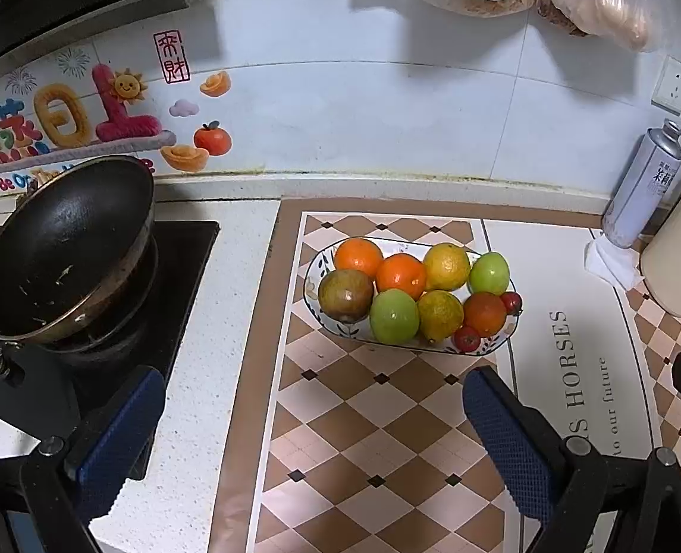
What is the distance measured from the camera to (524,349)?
428 millimetres

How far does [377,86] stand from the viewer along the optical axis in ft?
1.452

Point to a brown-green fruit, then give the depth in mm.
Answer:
(345,295), 407 mm

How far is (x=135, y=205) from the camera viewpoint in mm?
436

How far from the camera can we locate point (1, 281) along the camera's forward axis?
0.358 m

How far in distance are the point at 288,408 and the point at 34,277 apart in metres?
0.428

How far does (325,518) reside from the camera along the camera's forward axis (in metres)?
0.318

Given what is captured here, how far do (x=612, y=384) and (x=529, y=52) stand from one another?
18.10 inches

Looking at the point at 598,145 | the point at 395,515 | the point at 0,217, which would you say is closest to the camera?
the point at 395,515

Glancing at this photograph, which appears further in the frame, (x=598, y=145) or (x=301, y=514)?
(x=598, y=145)

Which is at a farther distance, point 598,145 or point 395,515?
point 598,145

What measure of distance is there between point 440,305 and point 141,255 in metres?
0.348

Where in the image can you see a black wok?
(66, 250)

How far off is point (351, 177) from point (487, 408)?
50.9cm

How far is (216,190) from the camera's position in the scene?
23.20 inches

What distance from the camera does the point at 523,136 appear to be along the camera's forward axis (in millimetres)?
484

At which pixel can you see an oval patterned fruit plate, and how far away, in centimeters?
[317,313], 43.7 centimeters

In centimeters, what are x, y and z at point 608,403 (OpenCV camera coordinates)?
(36.3, 17.3, 37.0)

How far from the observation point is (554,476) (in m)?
0.060

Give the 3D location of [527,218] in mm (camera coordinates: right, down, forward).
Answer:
(326, -97, 567)
